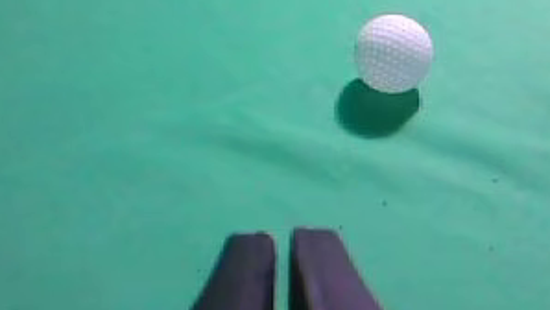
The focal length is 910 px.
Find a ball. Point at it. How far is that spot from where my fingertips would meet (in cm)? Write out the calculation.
Where the fingertips would meet: pixel (286, 300), depth ≈ 12.0 cm
Ball: pixel (394, 47), depth ≈ 44.8 cm
Ahead = object depth - fingertip depth = 44.8 - 12.0 = 32.8 cm
Right of the fingertips ≈ 5.9 cm
Down from the fingertips ≈ -3.9 cm
Straight-line distance = √(ahead² + right² + down²) = √(32.8² + 5.9² + (-3.9)²) = 33.6 cm
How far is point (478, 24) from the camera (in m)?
0.521
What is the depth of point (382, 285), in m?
0.371
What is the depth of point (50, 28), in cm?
52.8
